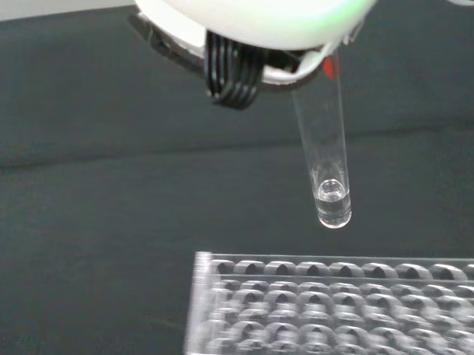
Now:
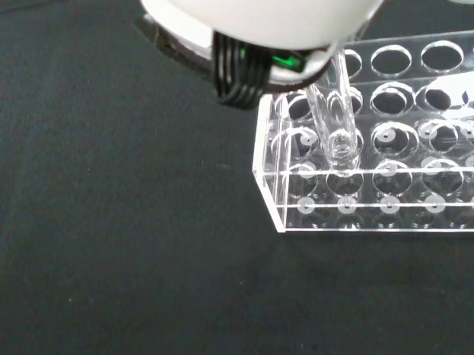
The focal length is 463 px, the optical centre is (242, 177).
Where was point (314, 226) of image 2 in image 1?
out of view
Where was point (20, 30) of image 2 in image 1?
[17, 196]
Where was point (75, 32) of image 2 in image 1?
[64, 203]
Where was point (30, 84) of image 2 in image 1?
[23, 247]
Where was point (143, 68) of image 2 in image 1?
[117, 241]
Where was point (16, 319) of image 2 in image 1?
out of view
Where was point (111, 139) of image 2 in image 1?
[87, 302]
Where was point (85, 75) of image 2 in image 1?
[70, 243]
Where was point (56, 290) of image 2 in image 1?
out of view
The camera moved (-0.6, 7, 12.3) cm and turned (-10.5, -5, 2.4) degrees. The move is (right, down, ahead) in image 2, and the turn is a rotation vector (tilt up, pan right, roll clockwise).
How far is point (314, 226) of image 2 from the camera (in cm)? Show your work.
Same point in image 1: out of view, so can't triangulate
Depth ≈ 28.0 cm
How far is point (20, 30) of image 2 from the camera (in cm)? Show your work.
Same point in image 1: (17, 196)
Lens distortion: small
With the camera's turn undone = (17, 196) rotated by (10.5, 5, -2.4) degrees = (63, 120)
Shift in y = 120 - 30 = 90 px
Pixels from centre = 120 - 177 = -57 px
Depth = (focal length * move down - pixels from centre * move ahead) / shift = (463 * 7 - (-57) * 12.3) / 90 = (3241 - (-701.1)) / 90 = 3942.1 / 90 = 43.8 cm
